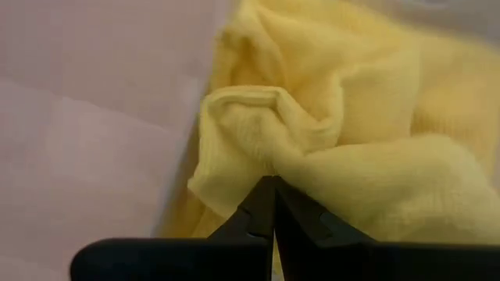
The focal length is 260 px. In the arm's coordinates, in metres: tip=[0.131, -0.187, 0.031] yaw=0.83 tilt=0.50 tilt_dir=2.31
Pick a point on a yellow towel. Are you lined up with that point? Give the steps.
Yellow towel: pixel (344, 117)
Where the gripper would land: (265, 183)
Gap right in the picture ≈ 0.028 m
Gap up in the picture ≈ 0.028 m
Picture right, in the arm's axes = (cos(yaw), sin(yaw)) = (cos(0.83), sin(0.83)) = (0.675, 0.738)
Picture up, in the arm's axes = (-sin(yaw), cos(yaw)) = (-0.738, 0.675)
Move = gap right * picture right + gap up * picture up = 0.028 * (0.675, 0.738) + 0.028 * (-0.738, 0.675) = (-0.002, 0.040) m
Target = tip + move = (0.131, -0.187) + (-0.002, 0.040) = (0.129, -0.147) m
Length of the move = sqrt((-0.002)^2 + 0.040^2) = 0.040 m
Lined up (within 0.02 m)? 0.040 >= 0.02, so no
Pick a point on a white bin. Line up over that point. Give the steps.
White bin: pixel (102, 117)
Where the gripper would land: (265, 183)
Gap right in the picture ≈ -0.096 m
Gap up in the picture ≈ 0.038 m
Picture right, in the arm's axes = (cos(yaw), sin(yaw)) = (cos(0.83), sin(0.83)) = (0.675, 0.738)
Picture up, in the arm's axes = (-sin(yaw), cos(yaw)) = (-0.738, 0.675)
Move = gap right * picture right + gap up * picture up = -0.096 * (0.675, 0.738) + 0.038 * (-0.738, 0.675) = (-0.093, -0.045) m
Target = tip + move = (0.131, -0.187) + (-0.093, -0.045) = (0.038, -0.232) m
Length of the move = sqrt((-0.093)^2 + (-0.045)^2) = 0.103 m
Lined up before moving (within 0.02 m)? 0.103 >= 0.02, so no
